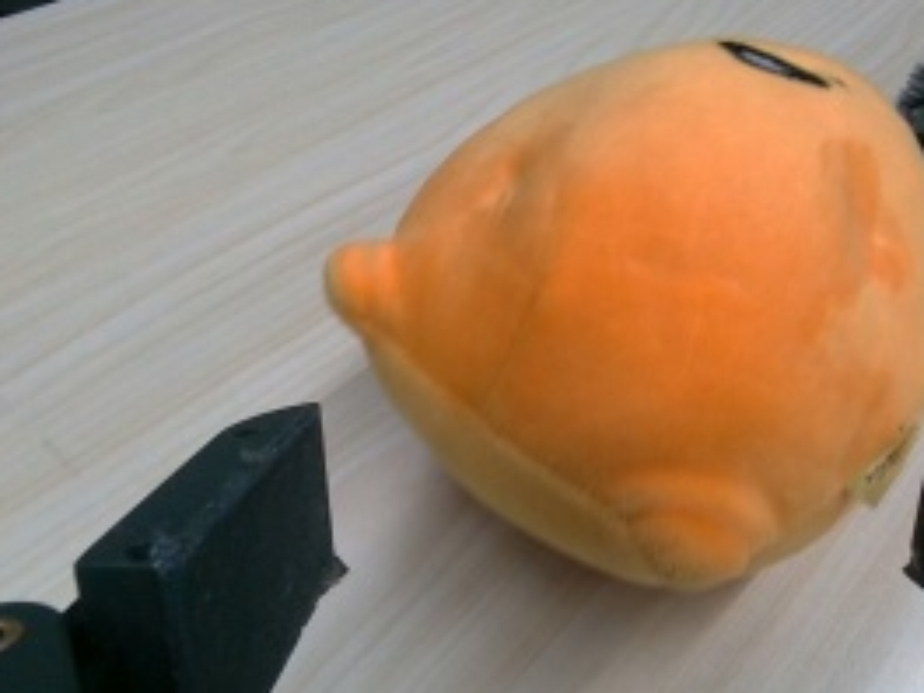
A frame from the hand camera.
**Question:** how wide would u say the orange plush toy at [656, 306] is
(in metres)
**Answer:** 0.123 metres.

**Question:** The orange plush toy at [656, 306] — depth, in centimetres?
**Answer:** 13.3 centimetres.

